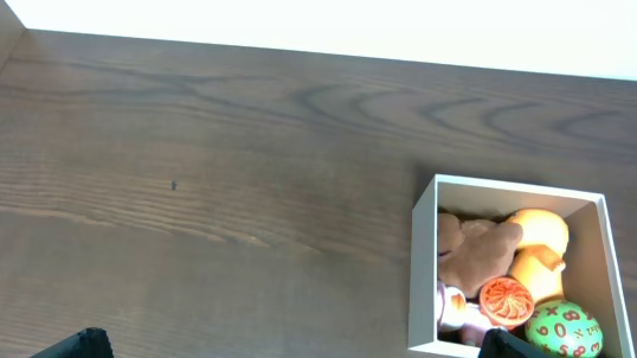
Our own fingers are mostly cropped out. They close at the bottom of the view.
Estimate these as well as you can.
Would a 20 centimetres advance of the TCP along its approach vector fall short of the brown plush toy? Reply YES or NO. YES
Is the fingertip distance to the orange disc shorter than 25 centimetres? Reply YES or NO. NO
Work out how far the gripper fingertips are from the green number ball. The gap is 39.6 centimetres.
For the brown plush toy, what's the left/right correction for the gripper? Just about 21.1 centimetres to the right.
